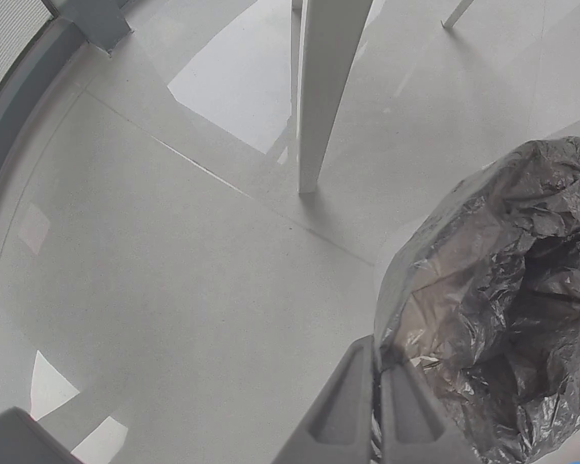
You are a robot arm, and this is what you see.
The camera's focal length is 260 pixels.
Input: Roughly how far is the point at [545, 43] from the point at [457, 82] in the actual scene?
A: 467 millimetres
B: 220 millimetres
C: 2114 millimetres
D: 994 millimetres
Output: A
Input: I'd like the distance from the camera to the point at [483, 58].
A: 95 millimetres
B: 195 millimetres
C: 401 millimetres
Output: C
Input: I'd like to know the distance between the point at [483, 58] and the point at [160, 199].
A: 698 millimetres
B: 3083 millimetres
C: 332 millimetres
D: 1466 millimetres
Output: A
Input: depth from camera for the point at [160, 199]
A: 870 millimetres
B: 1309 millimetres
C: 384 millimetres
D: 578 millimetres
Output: C
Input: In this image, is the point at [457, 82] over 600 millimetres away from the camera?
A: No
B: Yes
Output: A
